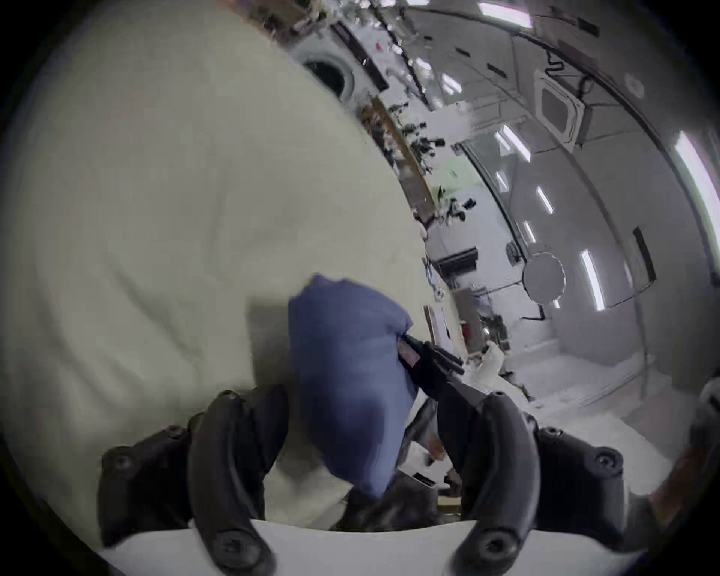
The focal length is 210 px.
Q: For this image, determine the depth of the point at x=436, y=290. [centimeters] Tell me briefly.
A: From the viewpoint of this photo, the point at x=436, y=290 is 85.3 centimeters away.
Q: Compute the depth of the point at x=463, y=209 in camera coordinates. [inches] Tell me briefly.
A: The distance from the camera to the point at x=463, y=209 is 148.4 inches.
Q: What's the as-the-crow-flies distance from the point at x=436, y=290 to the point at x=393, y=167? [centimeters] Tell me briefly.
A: The point at x=436, y=290 and the point at x=393, y=167 are 397.4 centimeters apart.
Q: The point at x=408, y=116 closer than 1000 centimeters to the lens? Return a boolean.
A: true
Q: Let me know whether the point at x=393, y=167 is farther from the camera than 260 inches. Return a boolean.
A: false
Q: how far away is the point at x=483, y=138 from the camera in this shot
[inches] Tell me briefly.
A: Looking through the camera, the point at x=483, y=138 is about 208.9 inches away.
